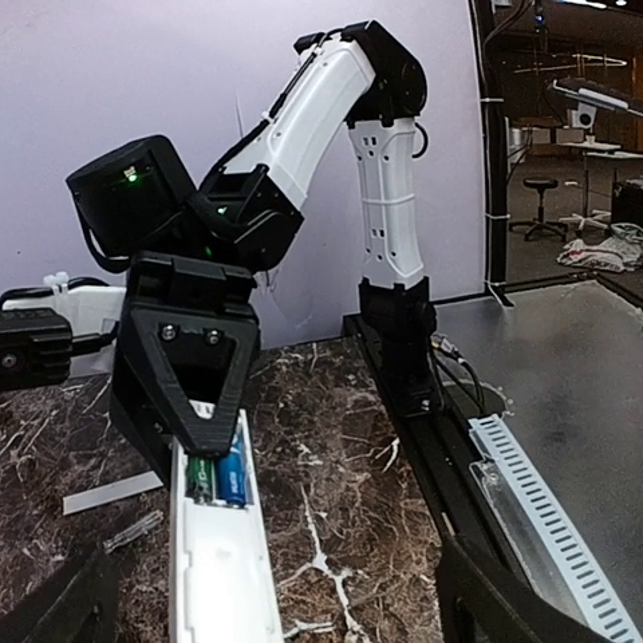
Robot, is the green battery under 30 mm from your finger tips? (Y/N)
N

